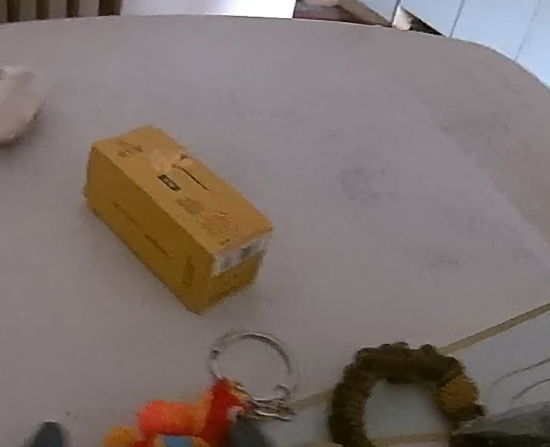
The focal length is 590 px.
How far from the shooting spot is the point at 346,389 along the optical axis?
188 mm

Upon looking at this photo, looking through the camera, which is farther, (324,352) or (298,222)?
(298,222)

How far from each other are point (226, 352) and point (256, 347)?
0.011m

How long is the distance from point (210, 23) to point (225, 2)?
2.812 ft

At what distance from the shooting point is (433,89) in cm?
42.1

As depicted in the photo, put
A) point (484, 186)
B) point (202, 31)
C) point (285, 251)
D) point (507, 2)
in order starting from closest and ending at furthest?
point (285, 251), point (484, 186), point (202, 31), point (507, 2)

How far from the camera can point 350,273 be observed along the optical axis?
0.246m

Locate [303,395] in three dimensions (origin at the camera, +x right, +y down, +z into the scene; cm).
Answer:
(1.1, 5.7, 19.5)

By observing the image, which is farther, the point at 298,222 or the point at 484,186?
the point at 484,186

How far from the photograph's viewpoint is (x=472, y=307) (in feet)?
0.830

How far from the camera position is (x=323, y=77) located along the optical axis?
1.251ft

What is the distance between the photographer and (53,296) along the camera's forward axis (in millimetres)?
197

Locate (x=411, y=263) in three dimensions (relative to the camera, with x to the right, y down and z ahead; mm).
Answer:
(62, 17, 263)

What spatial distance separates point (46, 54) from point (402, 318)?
0.248 m

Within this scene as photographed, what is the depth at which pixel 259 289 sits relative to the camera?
226 millimetres

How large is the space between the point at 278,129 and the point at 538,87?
1.067ft

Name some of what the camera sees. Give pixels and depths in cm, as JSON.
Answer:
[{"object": "yellow carton", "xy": [177, 216], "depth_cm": 19.8}]

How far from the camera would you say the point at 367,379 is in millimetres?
192
